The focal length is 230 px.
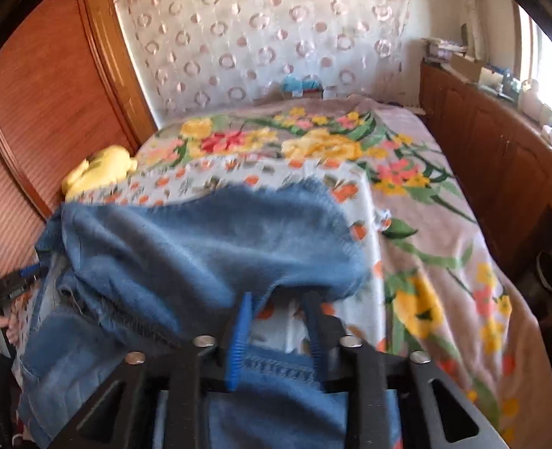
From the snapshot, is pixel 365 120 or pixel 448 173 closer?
pixel 448 173

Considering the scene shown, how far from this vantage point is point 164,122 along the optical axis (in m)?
1.985

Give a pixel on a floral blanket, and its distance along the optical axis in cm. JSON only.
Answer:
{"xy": [411, 193], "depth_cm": 60.9}

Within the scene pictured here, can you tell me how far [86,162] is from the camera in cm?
73.0

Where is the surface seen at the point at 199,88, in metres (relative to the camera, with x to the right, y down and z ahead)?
(-0.675, -1.210, 1.726)

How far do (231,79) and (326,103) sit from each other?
3.417 feet

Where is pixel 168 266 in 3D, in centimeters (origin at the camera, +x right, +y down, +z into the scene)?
(-8.7, 3.3, 17.2)

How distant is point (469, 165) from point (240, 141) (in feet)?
4.378

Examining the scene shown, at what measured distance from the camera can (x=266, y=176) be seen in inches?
11.71

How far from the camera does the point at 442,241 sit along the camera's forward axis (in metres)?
0.485

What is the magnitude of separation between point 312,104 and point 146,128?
1.644 m

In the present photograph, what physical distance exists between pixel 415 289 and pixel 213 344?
0.490 metres

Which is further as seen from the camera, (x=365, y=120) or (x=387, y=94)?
(x=387, y=94)

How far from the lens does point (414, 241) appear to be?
19.76 inches

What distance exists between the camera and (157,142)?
1.062 metres

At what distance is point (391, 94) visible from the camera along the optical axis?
5.066 ft

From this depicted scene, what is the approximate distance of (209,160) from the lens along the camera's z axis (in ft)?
1.144

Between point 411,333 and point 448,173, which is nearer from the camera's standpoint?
point 411,333
